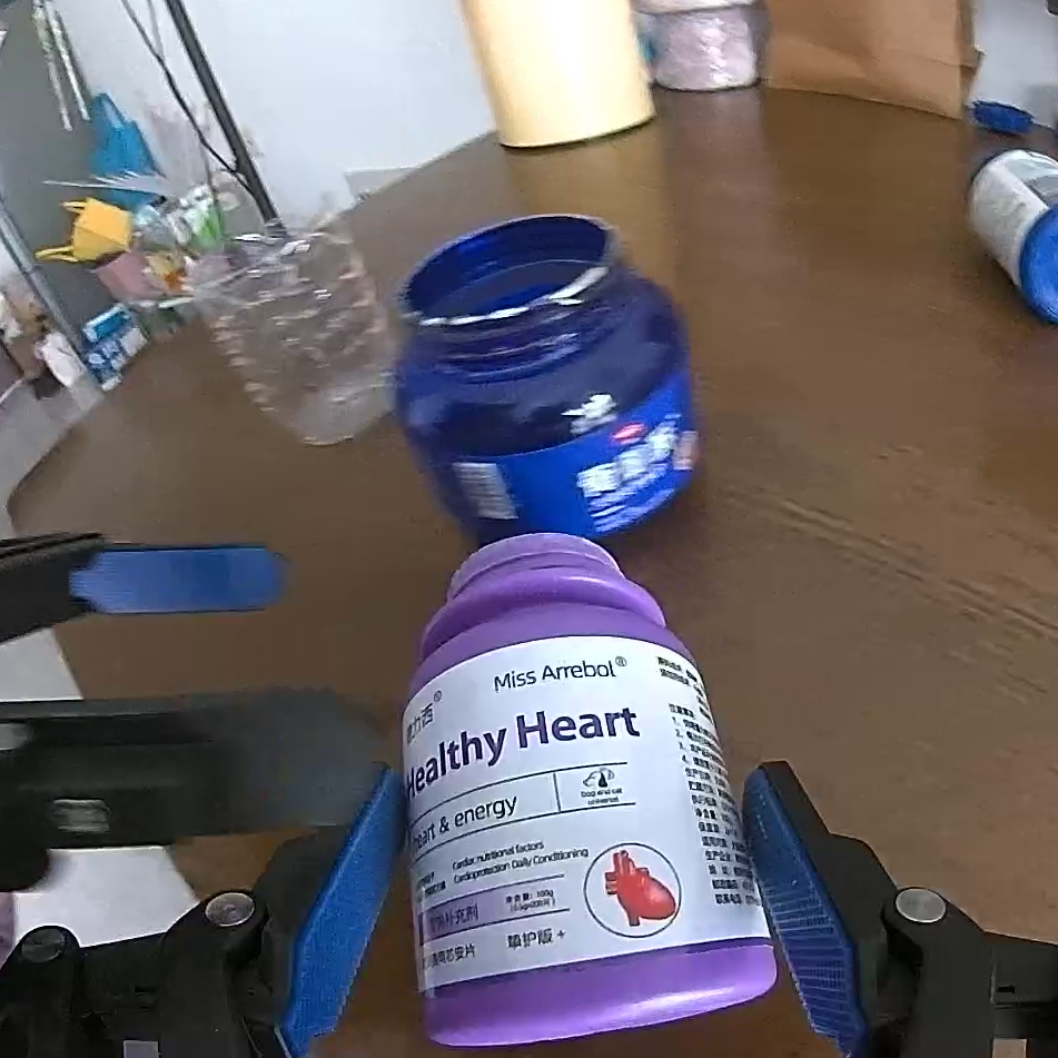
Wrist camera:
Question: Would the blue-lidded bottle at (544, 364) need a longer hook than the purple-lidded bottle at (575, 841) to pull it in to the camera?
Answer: Yes.

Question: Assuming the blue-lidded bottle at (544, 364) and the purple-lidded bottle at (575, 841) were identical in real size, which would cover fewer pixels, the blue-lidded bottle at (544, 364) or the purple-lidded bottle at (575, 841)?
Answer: The blue-lidded bottle.

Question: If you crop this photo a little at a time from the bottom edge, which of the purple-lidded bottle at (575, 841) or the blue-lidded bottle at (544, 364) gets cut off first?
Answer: The purple-lidded bottle.

